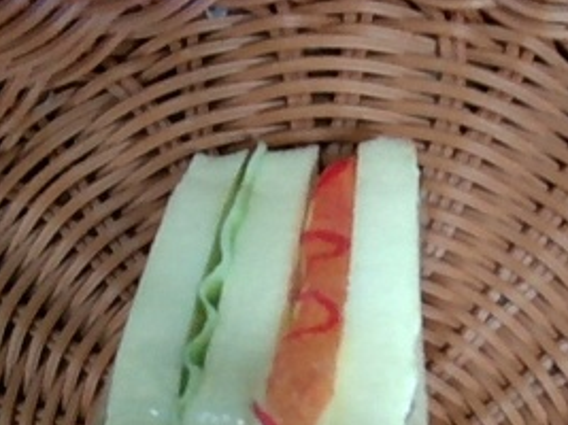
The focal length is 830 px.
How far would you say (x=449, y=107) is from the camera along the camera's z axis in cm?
17.9

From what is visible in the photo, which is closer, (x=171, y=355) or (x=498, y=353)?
(x=171, y=355)

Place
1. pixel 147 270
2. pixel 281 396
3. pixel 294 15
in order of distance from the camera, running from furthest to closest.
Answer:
pixel 294 15 → pixel 147 270 → pixel 281 396

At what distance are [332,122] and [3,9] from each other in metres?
0.070

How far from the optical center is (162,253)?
15.6cm

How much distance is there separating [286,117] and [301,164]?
1.7 cm

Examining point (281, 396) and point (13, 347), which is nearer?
point (281, 396)

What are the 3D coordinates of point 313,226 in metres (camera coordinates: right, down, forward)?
(0.005, 0.003, 0.155)

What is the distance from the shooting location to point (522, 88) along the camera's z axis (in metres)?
0.177

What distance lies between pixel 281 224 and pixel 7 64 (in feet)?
0.214

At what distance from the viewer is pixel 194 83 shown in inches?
7.06

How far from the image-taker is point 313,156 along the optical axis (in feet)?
0.558

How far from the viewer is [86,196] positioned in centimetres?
18.3

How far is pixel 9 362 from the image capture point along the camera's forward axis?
0.190m

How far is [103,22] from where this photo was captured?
170 mm

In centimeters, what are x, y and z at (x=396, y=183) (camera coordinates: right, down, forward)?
(2.2, -0.5, 16.2)

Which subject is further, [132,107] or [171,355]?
[132,107]

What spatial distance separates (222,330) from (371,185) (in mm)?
43

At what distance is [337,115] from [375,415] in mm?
72

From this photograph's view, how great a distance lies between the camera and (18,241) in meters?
0.187

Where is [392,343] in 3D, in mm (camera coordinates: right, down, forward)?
(18, 22, 139)

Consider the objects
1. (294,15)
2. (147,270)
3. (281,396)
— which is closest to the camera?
(281,396)

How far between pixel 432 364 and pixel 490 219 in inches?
1.37
